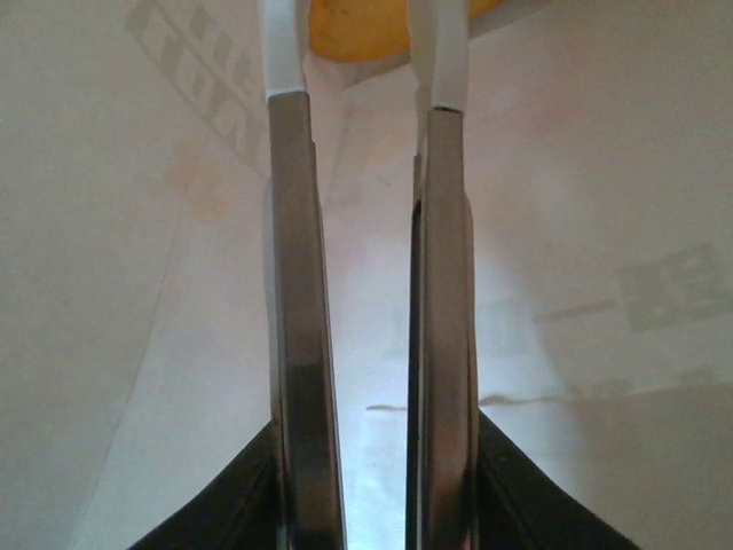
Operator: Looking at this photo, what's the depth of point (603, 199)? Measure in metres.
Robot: 0.187 metres.
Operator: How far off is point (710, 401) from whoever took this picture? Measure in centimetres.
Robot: 16.9 centimetres.
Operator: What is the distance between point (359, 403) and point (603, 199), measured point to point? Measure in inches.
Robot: 6.6 inches.
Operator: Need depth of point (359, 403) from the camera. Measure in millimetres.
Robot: 264 millimetres.
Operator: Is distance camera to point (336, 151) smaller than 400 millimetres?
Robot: Yep.
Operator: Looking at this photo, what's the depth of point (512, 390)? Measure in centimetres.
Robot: 21.2 centimetres.
